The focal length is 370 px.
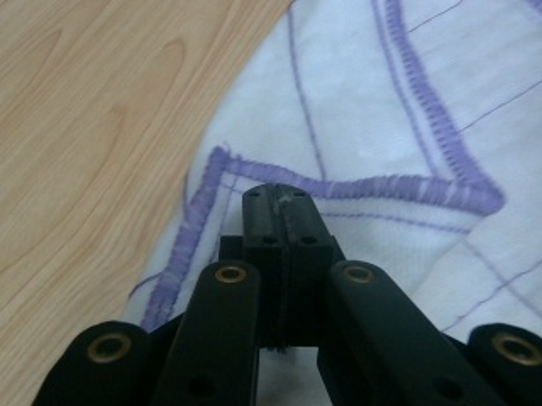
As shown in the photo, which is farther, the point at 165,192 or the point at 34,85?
the point at 34,85

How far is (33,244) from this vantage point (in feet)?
0.41

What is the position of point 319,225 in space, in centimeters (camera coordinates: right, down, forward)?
(1.1, 0.5, 8.7)

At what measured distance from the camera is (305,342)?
82 millimetres

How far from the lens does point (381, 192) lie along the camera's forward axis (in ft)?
0.33

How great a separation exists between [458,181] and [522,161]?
33mm

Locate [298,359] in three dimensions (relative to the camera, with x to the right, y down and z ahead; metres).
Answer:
(0.006, 0.037, 0.087)

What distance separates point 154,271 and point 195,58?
0.310 ft

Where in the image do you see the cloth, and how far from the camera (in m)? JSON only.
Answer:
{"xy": [424, 110], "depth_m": 0.135}

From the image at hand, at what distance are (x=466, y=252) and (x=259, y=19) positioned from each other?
125 mm

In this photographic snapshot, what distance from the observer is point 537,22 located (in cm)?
14.9

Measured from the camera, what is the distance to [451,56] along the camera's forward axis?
0.478 feet

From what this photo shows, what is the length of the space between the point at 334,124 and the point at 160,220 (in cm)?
6.7

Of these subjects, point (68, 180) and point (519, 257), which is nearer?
point (519, 257)

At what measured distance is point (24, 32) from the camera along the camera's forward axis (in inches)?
6.91

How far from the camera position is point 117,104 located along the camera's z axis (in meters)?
0.15

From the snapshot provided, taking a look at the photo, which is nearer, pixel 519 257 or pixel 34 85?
pixel 519 257

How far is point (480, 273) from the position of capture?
112mm
